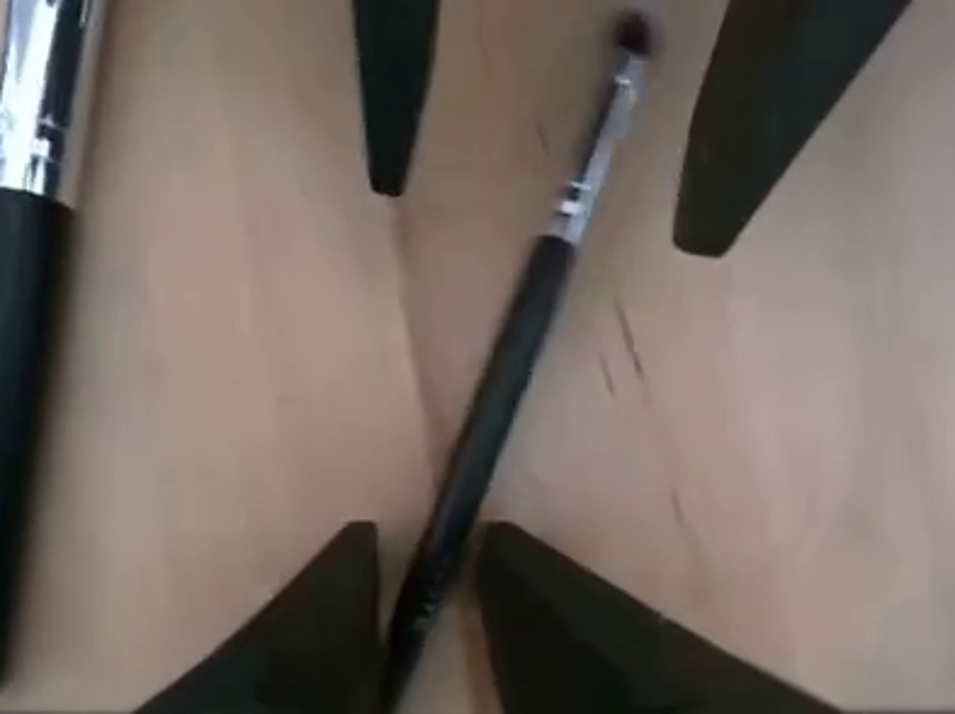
**To grab the thicker brush located at (x=8, y=399), do I steer left or right?**
left

**To get the tool pointing straight at the thin dark-handled makeup brush located at (x=516, y=348), which way do I go and by how much?**
0.9 cm right, 3.1 cm up

**Teleop check: in the wrist view, should I jog up or down to line up with the thicker brush located at (x=8, y=399), and how far?**
2.7 cm up

**In this picture, how far from the camera is the thicker brush located at (x=8, y=399)?**
9.3 cm

